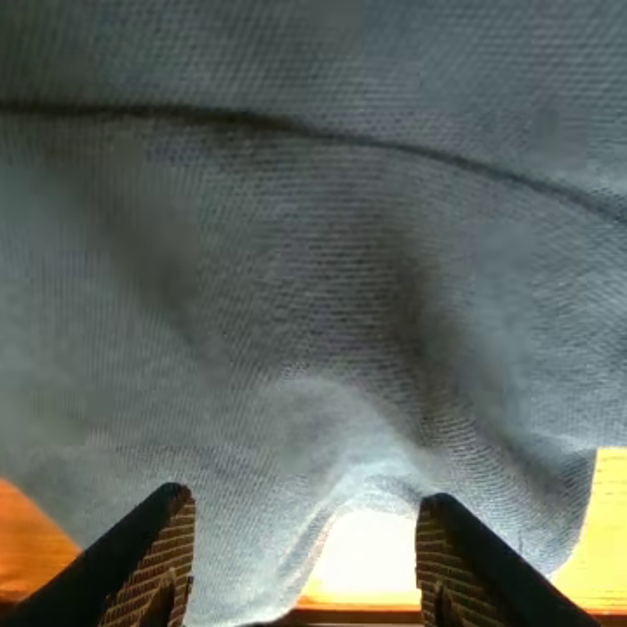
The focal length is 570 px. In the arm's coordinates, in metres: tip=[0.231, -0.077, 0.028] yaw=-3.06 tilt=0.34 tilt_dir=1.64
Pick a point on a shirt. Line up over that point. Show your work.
Shirt: pixel (272, 262)
Going straight down, the gripper lands at: (307, 340)
Error right in the image ~ -0.008 m
Error up in the image ~ 0.019 m
Image right, in the arm's axes = (cos(yaw), sin(yaw)) = (cos(-3.06), sin(-3.06)) = (-0.997, -0.082)
Image up, in the arm's axes = (-sin(yaw), cos(yaw)) = (0.082, -0.997)
Move = error right * image right + error up * image up = -0.008 * (-0.997, -0.082) + 0.019 * (0.082, -0.997) = (0.010, -0.018) m
Target = tip + move = (0.231, -0.077) + (0.010, -0.018) = (0.241, -0.095) m
Length of the move = sqrt(0.010**2 + (-0.018)**2) = 0.021 m
Lined up to begin with (within 0.02 m)? 0.021 >= 0.02, so no
